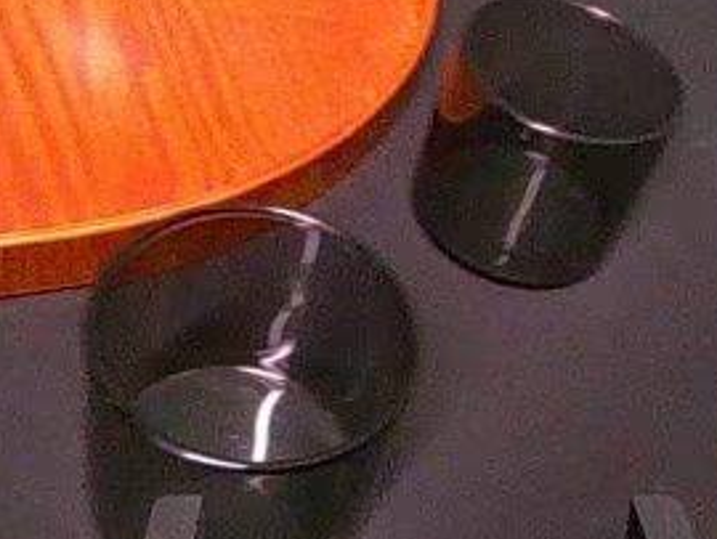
Measured in 3D, the distance from the spot at pixel (205, 293) to the spot at pixel (617, 410) is 11 cm.
Measured in 3D, the distance from the spot at pixel (27, 423) to the spot at pixel (325, 19) is 19 cm.
Measured in 3D, the distance from the spot at pixel (537, 442) to the spot at pixel (75, 516) is 11 cm.
The spot at pixel (27, 423) lies at roughly 24 cm from the camera.
In this image, the depth of the spot at pixel (325, 19) is roughly 37 cm.
The camera sees the spot at pixel (75, 516) at a depth of 23 cm.
From the look of it, the spot at pixel (628, 203) is 29 cm from the camera.
The spot at pixel (617, 410) is at a depth of 28 cm.
